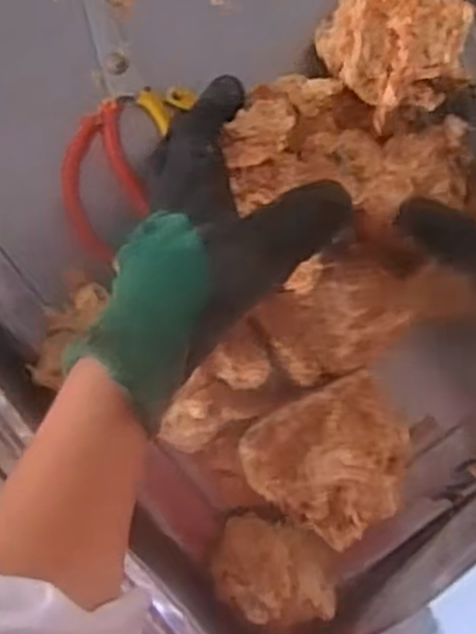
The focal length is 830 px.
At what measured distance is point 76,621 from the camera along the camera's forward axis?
12.46 inches

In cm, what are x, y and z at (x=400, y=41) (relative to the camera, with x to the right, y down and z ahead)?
(8.4, -14.6, 45.2)

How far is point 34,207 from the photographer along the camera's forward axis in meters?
0.498

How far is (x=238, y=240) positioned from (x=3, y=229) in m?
0.183

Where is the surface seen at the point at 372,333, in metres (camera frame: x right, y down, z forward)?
(0.078, 0.010, 0.501)

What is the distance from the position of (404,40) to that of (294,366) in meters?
0.188

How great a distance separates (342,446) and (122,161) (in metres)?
0.213

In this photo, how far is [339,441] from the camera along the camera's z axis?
1.606ft

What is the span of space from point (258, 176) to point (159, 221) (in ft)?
0.236

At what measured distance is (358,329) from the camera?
498 millimetres

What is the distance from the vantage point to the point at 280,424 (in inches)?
19.31

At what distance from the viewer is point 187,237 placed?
15.05 inches

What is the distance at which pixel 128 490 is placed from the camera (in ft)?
1.204

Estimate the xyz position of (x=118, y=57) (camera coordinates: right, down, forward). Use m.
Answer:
(-0.071, -0.153, 0.481)

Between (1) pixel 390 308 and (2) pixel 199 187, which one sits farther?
(1) pixel 390 308

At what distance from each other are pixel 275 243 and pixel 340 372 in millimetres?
143

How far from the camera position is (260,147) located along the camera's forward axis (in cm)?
44.2

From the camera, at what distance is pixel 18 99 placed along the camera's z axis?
495 millimetres

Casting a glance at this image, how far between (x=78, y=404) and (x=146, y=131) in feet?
0.712
